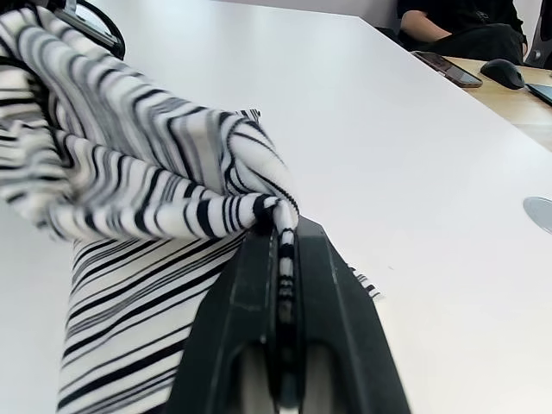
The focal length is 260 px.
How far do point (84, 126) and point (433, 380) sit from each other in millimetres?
236

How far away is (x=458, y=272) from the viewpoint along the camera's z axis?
8.14 inches

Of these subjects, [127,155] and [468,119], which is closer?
[127,155]

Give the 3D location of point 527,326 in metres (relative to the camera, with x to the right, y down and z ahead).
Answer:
(0.176, 0.077, 0.183)

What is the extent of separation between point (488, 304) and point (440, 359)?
0.217 feet

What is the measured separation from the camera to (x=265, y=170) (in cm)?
8.5

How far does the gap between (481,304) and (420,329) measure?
0.06 m

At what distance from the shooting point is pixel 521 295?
0.20 metres

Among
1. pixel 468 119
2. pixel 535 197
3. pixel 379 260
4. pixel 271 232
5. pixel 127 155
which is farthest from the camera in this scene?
pixel 468 119

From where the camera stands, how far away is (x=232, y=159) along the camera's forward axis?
0.294ft

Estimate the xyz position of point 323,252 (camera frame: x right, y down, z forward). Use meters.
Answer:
(0.011, 0.009, 0.068)

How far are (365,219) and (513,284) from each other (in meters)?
0.12

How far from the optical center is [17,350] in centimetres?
13.2

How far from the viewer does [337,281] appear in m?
0.06

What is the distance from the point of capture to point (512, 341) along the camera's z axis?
0.17 metres

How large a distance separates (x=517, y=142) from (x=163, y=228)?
481 mm

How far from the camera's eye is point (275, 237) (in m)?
0.07

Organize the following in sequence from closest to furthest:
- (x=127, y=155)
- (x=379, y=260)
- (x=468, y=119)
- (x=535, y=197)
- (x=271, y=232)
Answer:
(x=271, y=232) → (x=127, y=155) → (x=379, y=260) → (x=535, y=197) → (x=468, y=119)

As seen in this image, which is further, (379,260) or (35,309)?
(379,260)

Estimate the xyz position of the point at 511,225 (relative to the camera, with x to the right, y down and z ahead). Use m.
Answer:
(0.224, 0.007, 0.252)

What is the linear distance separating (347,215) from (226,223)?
166 mm

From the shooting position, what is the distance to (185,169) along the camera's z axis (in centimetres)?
10.7

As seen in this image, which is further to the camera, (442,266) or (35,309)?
(442,266)
